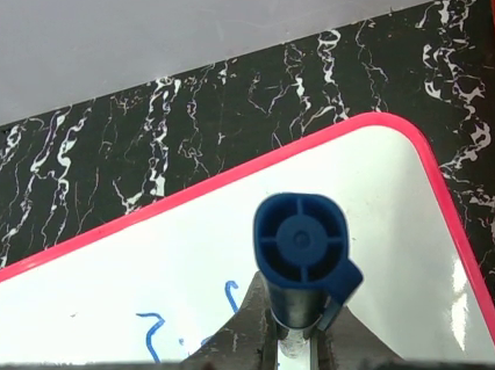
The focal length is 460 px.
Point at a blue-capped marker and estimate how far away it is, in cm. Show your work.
Pixel: (302, 244)
Opposite edges: (263, 273), (348, 248)
Span in pixels = √((348 − 263)² + (273 − 248)²) = 89 px
Physical span ≈ 1.3 cm
Distance from the camera = focal length × physical span / span in pixels = 460 × 1.3 / 89 = 6.7 cm
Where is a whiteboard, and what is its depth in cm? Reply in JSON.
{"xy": [140, 288], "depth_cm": 22.2}
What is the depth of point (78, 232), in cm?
49.1
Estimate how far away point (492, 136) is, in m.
0.394
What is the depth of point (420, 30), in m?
0.487
